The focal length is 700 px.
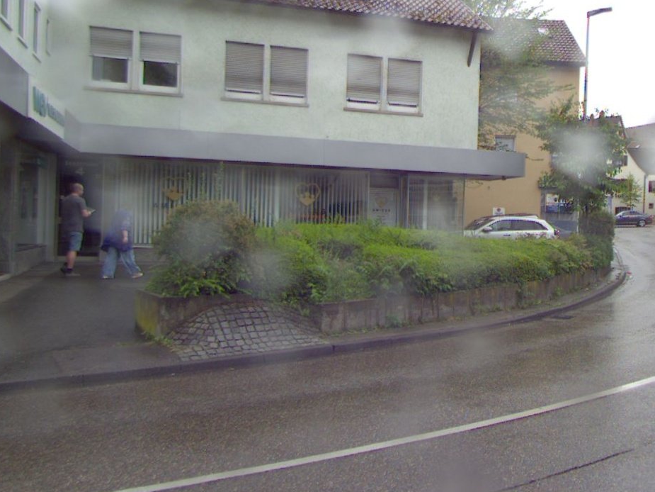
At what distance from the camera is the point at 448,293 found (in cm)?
1158

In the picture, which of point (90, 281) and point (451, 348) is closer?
point (451, 348)

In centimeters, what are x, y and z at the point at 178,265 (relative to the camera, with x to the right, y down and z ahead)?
(-190, 24, 937)

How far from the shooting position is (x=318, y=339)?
9453mm

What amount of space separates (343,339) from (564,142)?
1088 centimetres

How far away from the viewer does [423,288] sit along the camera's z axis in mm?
11158

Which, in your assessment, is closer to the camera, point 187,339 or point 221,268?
point 187,339

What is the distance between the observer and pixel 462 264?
11857 mm

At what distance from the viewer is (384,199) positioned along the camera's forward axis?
20.4 meters

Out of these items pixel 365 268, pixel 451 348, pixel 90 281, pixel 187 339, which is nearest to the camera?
pixel 187 339

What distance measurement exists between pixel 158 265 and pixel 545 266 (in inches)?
324

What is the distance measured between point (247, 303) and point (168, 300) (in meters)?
1.03

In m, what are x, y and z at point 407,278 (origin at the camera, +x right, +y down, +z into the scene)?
(1.26, 0.49, 10.80)

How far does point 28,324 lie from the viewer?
377 inches

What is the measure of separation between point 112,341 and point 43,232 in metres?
10.2

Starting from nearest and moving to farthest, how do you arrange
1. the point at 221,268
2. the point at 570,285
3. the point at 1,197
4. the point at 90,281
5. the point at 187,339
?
1. the point at 187,339
2. the point at 221,268
3. the point at 90,281
4. the point at 1,197
5. the point at 570,285

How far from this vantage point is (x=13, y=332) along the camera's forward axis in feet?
30.4

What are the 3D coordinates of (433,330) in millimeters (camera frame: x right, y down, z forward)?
(1602, 1216, 10404)

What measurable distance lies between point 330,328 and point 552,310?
653 centimetres

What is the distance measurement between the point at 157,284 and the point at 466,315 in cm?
495

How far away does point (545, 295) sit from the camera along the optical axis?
13830mm

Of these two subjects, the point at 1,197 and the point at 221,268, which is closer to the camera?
the point at 221,268

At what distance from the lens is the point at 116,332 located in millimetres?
9281
